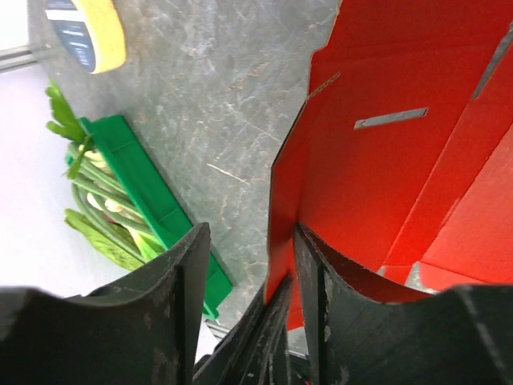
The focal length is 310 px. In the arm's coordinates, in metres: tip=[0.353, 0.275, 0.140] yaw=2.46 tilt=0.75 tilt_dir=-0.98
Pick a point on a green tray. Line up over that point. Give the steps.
Green tray: pixel (116, 142)
Going straight down, the gripper lands at: (369, 133)
Gap right in the picture ≈ -0.351 m
Gap up in the picture ≈ -0.123 m
Picture right, in the arm's axes = (cos(yaw), sin(yaw)) = (cos(2.46), sin(2.46)) = (-0.777, 0.630)
Picture up, in the arm's axes = (-sin(yaw), cos(yaw)) = (-0.630, -0.777)
Move = gap right × picture right + gap up × picture up = -0.351 × (-0.777, 0.630) + (-0.123) × (-0.630, -0.777) = (0.350, -0.126) m
Target = tip + move = (0.353, 0.275) + (0.350, -0.126) = (0.703, 0.149) m
Distance to move = √(0.350² + (-0.126)²) = 0.372 m
Lined up to begin with (within 0.02 m)? 0.372 ≥ 0.02, so no
